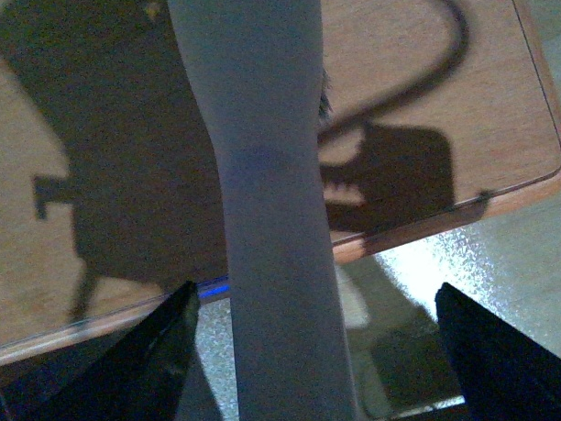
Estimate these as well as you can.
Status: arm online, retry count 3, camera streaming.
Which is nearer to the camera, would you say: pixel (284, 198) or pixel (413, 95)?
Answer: Pixel (284, 198)
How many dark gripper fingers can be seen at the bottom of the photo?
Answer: Two fingers.
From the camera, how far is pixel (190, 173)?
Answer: 15.3 centimetres
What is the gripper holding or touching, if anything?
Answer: A long, smooth, pale grey object extends between the fingers, but gaps show on both sides, so a firm grip can't be confirmed.
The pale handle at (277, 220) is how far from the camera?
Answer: 8.5 centimetres
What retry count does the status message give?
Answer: The retry count is 3.
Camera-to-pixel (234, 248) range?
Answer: 8.9 centimetres
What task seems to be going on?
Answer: The gripper seems to be handling or reaching around a long object above a wooden surface, but the exact task isn't clear.
